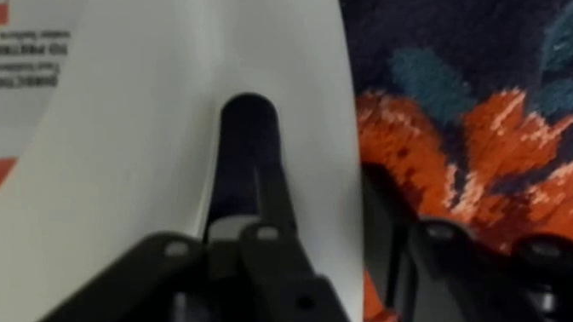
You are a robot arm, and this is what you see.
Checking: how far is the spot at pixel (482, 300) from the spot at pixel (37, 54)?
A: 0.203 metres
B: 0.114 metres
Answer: B
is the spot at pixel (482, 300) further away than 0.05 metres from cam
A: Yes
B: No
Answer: A
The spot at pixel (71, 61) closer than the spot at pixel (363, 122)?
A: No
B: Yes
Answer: B
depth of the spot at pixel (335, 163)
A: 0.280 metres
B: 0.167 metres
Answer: B
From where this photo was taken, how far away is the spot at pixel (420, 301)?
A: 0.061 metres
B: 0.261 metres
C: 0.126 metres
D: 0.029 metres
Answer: C
